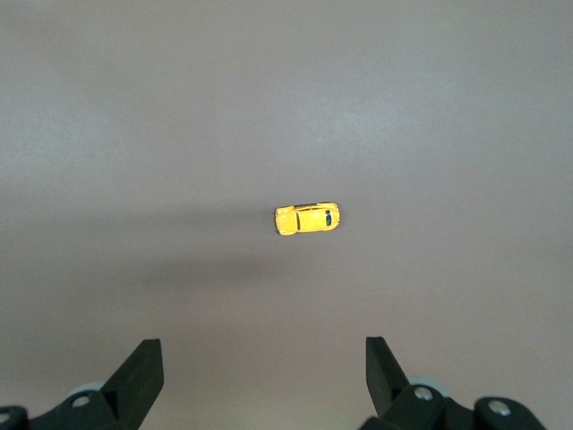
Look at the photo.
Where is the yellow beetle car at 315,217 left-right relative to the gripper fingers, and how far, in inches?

2.3 right

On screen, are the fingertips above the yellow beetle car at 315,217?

no

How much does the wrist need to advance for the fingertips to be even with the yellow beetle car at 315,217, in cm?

40.9

